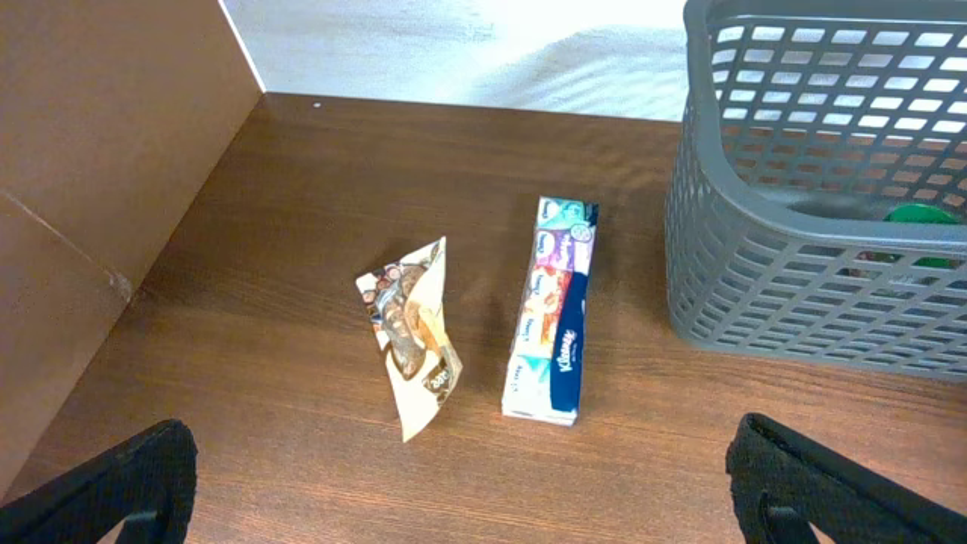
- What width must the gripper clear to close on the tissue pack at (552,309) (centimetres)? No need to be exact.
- It measures about 7 centimetres.
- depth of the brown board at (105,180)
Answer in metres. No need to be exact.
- Estimated at 0.57 metres.
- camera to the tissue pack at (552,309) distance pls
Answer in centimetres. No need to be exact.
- It's about 52 centimetres away.
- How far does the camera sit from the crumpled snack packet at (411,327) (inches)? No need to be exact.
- It's roughly 21 inches from the lens.
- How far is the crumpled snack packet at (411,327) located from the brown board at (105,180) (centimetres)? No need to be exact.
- Somewhere around 41 centimetres.
